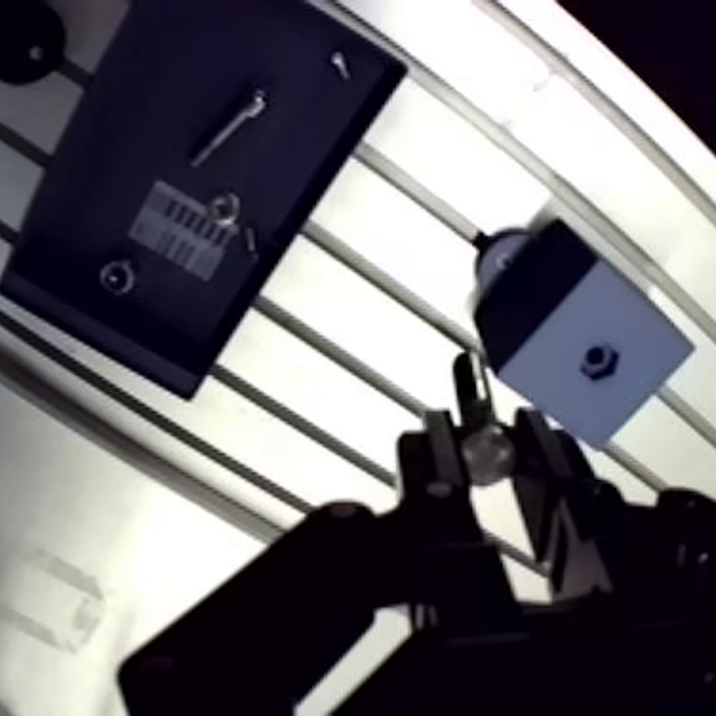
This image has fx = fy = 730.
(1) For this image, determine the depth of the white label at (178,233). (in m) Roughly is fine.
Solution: About 0.37 metres
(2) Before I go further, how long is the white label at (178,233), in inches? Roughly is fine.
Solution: About 2 inches
